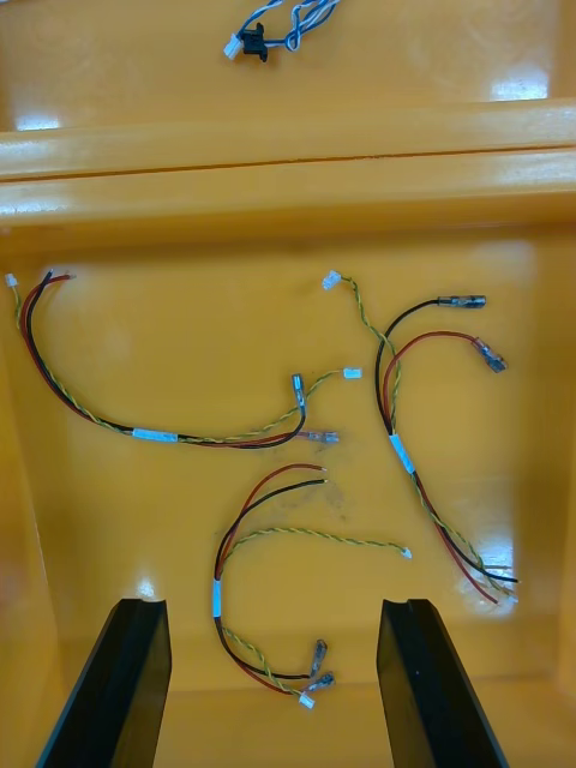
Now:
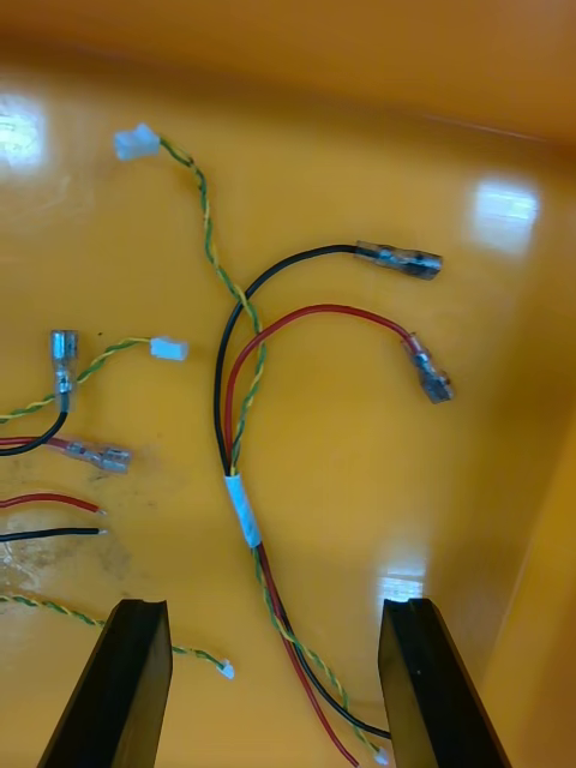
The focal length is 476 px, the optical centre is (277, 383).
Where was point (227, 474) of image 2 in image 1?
[390, 434]
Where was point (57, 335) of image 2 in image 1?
[295, 377]
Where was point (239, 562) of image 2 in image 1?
[403, 484]
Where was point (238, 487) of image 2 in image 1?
[397, 441]
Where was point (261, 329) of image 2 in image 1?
[396, 353]
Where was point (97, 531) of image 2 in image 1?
[323, 480]
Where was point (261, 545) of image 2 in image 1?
[415, 471]
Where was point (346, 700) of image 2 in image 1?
[481, 561]
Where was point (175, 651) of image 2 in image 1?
[378, 545]
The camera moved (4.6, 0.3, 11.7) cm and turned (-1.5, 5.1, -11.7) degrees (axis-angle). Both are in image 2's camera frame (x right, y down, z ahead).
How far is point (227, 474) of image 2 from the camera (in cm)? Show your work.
Same point in image 1: (390, 434)
Lens distortion: small
Without the rotation = (390, 434) rotated by (1.5, -5.1, 11.7) degrees = (335, 438)
Disparity in x = 335 - 227 = 108 px
Pixels from centre = 335 - 277 = 58 px
Depth = (focal length × move right - pixels from centre × move ahead) / disparity = (476 × 4.6 - 58 × 11.7) / 108 = (2189.6 - 678.6) / 108 = 1511 / 108 = 14.0 cm
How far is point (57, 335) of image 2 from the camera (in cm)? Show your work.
Same point in image 1: (295, 377)
Lens distortion: small
Without the rotation = (295, 377) rotated by (1.5, -5.1, 11.7) degrees = (255, 364)
Disparity in x = 255 - 57 = 198 px
Pixels from centre = 255 - 277 = -22 px
Depth = (focal length × move right - pixels from centre × move ahead) / disparity = (476 × 4.6 - (-22) × 11.7) / 198 = (2189.6 - (-257.4)) / 198 = 2447 / 198 = 12.4 cm
